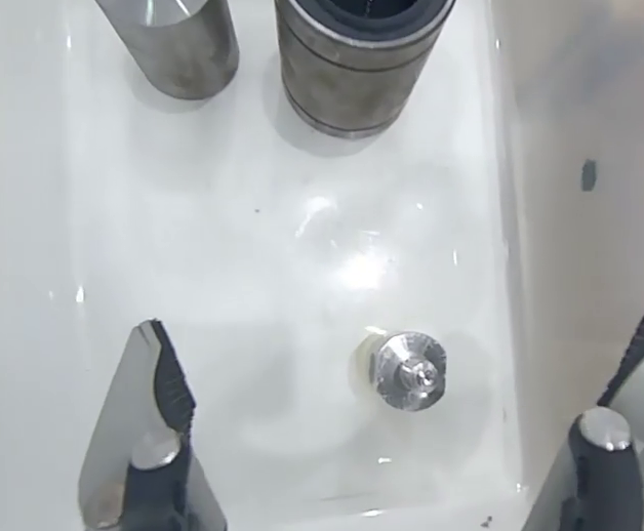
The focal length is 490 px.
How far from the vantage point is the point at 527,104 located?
19.0 cm

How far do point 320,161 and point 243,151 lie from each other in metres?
0.030

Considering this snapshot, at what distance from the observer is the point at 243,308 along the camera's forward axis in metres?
0.200

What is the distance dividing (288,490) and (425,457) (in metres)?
0.057

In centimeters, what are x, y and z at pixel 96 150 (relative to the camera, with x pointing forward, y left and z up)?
(20.4, 8.6, 4.3)

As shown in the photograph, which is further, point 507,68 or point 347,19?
point 507,68

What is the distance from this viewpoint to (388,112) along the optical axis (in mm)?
187

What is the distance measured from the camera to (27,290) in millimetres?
198

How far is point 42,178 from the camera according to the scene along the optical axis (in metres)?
0.202

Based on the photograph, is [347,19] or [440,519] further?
[440,519]

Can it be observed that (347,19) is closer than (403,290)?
Yes

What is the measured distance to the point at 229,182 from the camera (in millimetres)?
204

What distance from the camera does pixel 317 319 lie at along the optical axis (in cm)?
20.0

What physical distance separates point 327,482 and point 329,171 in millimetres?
126

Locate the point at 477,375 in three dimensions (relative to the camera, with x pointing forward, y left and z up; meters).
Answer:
(0.198, -0.064, -0.047)

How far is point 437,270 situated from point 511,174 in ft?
0.171

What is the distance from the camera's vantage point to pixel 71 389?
19.6 centimetres

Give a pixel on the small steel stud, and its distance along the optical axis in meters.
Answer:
[409,380], 0.152 meters
